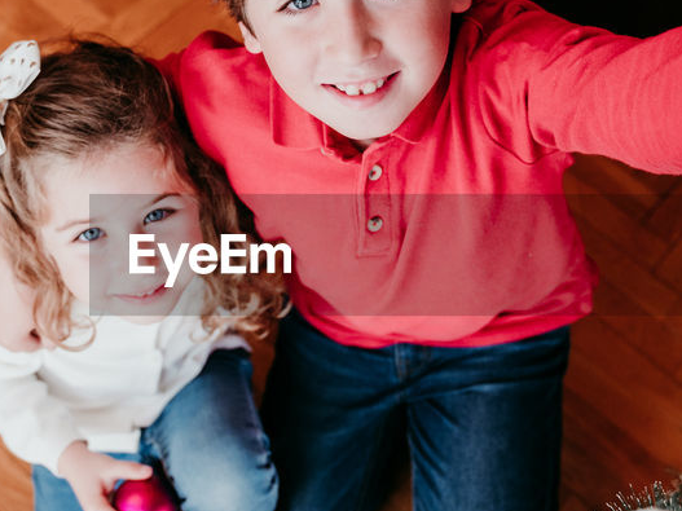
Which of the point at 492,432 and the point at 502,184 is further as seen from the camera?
the point at 492,432

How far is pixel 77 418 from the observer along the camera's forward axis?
3.37 ft

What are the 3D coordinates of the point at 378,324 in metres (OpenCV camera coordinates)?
(0.04, 0.07, 1.00)

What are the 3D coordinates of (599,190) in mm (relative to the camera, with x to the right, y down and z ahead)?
(362, -90, 1366)

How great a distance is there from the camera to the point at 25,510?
1189mm

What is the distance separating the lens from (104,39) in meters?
1.04

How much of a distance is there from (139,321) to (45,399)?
13cm

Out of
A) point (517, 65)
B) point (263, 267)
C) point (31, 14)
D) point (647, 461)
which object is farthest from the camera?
point (31, 14)

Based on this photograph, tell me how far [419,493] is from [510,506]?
0.11 m

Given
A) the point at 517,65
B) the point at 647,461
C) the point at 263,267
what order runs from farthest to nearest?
the point at 647,461 → the point at 263,267 → the point at 517,65

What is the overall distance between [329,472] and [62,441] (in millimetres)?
296

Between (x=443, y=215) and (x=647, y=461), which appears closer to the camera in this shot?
(x=443, y=215)

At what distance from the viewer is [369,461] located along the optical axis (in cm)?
111

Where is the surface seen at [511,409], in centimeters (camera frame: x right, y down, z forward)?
(18, 16, 105)

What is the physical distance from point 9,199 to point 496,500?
59cm

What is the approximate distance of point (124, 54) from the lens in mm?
864

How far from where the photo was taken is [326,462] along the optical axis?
109cm

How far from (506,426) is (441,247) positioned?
0.86 feet

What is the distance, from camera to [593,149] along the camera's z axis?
0.69 metres

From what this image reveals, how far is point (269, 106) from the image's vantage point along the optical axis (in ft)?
2.81

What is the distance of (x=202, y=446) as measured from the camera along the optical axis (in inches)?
40.3

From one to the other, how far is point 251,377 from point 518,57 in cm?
54

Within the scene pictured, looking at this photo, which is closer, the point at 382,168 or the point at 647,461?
the point at 382,168
